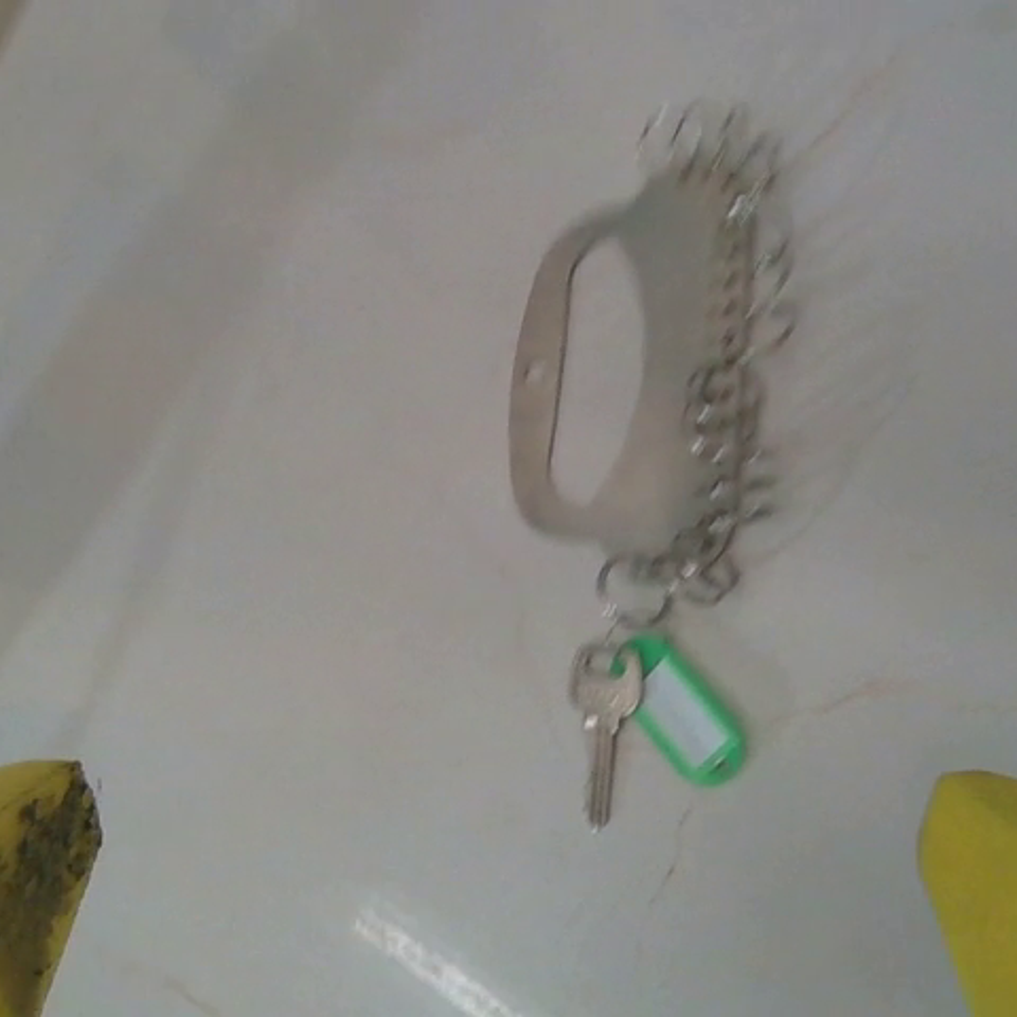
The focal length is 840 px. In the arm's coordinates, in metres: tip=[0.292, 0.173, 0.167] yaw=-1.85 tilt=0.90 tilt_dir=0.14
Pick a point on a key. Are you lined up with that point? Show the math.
Key: pixel (607, 698)
Going straight down, the gripper lands at: (767, 798)
Gap right in the image ≈ -0.046 m
Gap up in the image ≈ 0.029 m
Image right, in the arm's axes = (cos(yaw), sin(yaw)) = (cos(-1.85), sin(-1.85)) = (-0.276, -0.961)
Image up, in the arm's axes = (-sin(yaw), cos(yaw)) = (0.961, -0.276)
Move = gap right × image right + gap up × image up = -0.046 × (-0.276, -0.961) + 0.029 × (0.961, -0.276) = (0.041, 0.036) m
New position = tip + move = (0.292, 0.173) + (0.041, 0.036) = (0.333, 0.209) m
Length of the move = √(0.041² + 0.036²) = 0.055 m
Lined up (within 0.02 m)? 0.055 ≥ 0.02, so no
